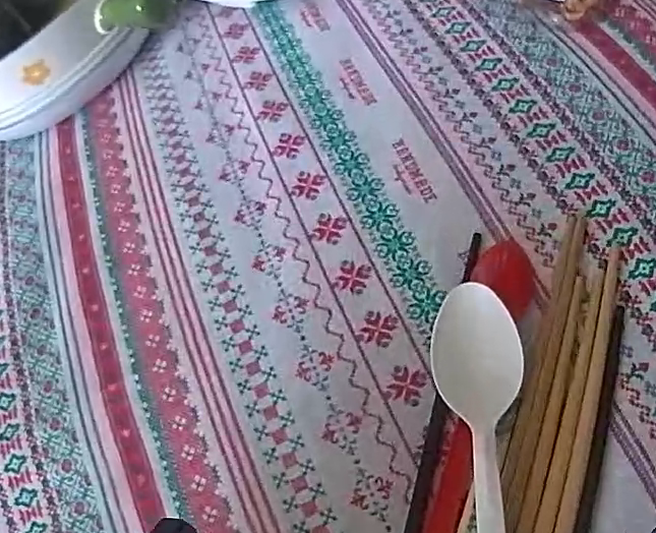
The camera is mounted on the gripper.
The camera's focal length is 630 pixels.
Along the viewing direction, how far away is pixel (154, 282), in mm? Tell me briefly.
The z-distance from the camera to pixel (154, 282) is 312 mm.
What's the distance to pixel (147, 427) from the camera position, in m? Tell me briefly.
In camera coordinates, pixel (147, 427) has a depth of 0.275 m.
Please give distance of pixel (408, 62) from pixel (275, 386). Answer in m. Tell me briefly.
The Euclidean distance from pixel (408, 62) to pixel (275, 386) measures 0.194 m.
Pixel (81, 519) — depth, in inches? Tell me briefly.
The z-distance from the camera to pixel (81, 519) is 10.3 in.
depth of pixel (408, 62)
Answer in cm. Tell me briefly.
The camera is separated from pixel (408, 62) by 34.1 cm.
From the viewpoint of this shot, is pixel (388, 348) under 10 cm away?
No
